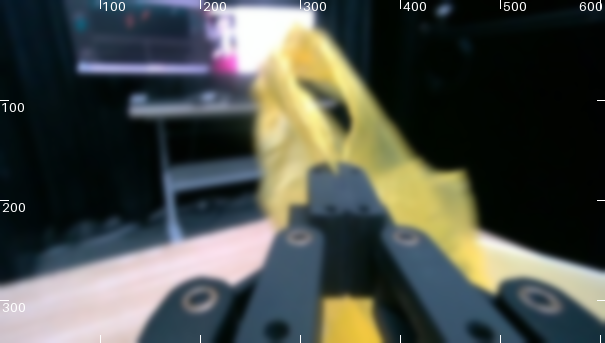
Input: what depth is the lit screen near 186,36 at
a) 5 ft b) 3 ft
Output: a
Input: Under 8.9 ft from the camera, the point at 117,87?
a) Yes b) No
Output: a
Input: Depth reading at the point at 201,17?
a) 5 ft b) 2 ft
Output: a
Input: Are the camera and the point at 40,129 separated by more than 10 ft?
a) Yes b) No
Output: b
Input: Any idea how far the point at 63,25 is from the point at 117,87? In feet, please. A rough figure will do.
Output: 1 ft
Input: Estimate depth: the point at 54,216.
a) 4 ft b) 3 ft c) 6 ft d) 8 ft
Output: c
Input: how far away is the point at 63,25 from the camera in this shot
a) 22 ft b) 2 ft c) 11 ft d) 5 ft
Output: d
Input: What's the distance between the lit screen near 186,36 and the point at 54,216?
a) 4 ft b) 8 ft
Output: a
